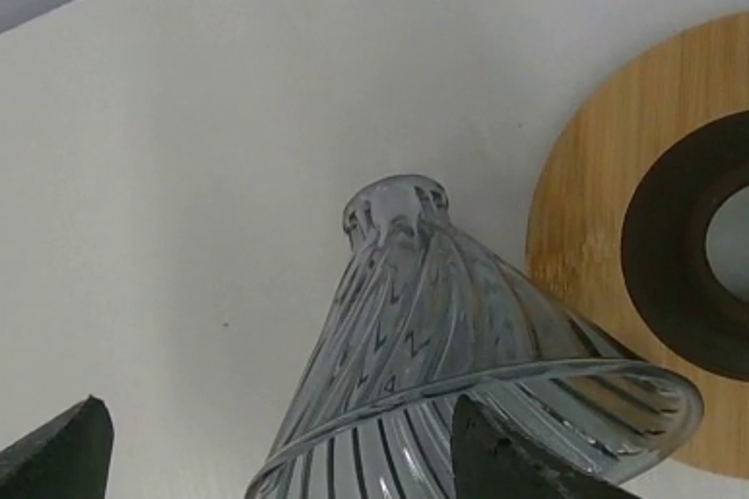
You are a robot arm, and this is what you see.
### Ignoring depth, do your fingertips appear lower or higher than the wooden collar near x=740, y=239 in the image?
Lower.

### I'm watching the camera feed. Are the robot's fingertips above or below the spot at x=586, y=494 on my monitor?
Above.

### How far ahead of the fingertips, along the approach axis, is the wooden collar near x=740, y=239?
6.3cm.

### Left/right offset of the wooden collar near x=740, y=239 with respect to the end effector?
Right: 12.1cm.

